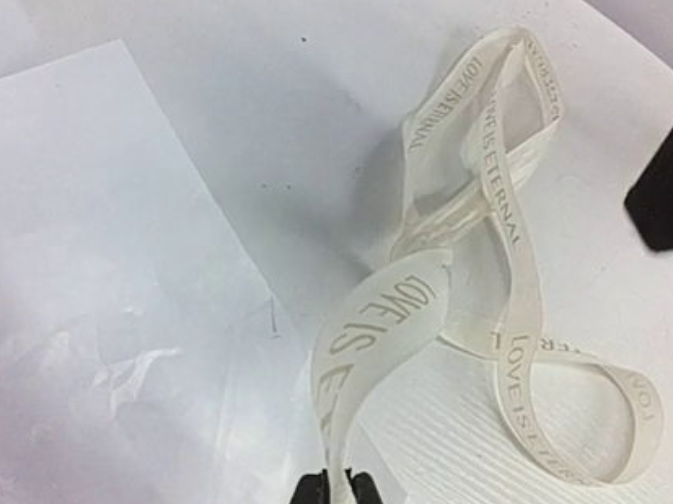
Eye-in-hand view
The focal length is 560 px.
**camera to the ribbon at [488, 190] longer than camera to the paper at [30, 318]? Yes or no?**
Yes

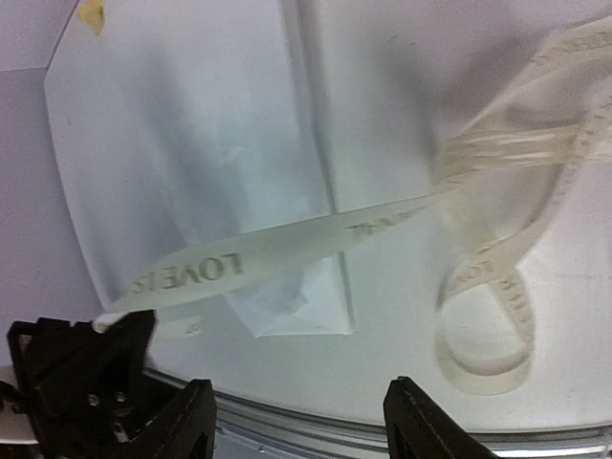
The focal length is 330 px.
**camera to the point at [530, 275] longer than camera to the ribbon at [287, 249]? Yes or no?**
Yes

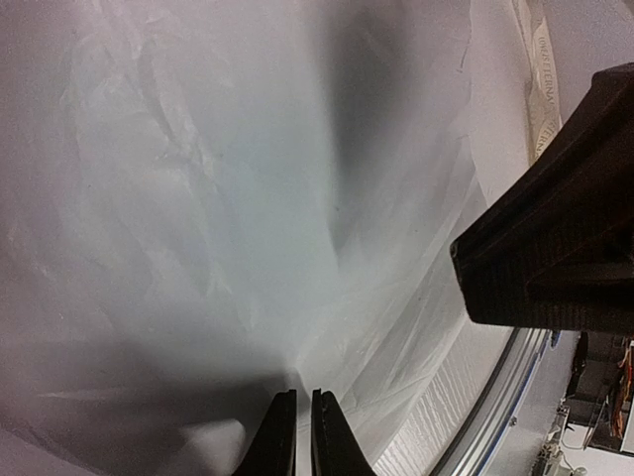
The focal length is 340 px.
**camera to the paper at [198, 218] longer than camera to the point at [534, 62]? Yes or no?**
No

